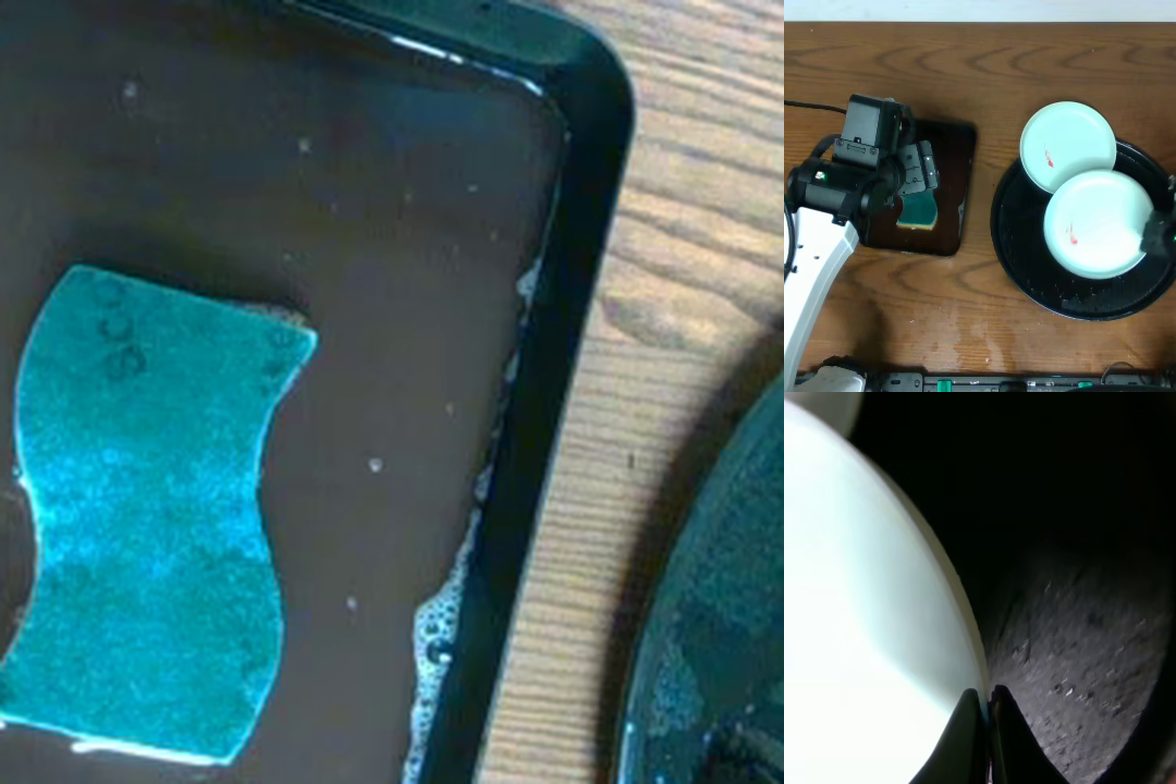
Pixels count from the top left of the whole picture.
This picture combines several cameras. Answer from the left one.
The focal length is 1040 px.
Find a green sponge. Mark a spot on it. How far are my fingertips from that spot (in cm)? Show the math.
Where the fingertips would meet: at (258, 779), depth ≈ 9.5 cm
Green sponge: at (151, 527), depth ≈ 28.2 cm
Ahead = object depth − fingertip depth = 28.2 − 9.5 = 18.7 cm
Right of the fingertips ≈ -3.1 cm
Down from the fingertips ≈ -0.3 cm
Straight-line distance = √(ahead² + right² + down²) = √(18.7² + (-3.1)² + (-0.3)²) = 19.0 cm
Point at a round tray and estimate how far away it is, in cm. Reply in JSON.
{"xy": [772, 572], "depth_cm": 30.9}
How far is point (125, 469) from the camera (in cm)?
28.1
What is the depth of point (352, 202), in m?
0.29
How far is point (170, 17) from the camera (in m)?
0.29
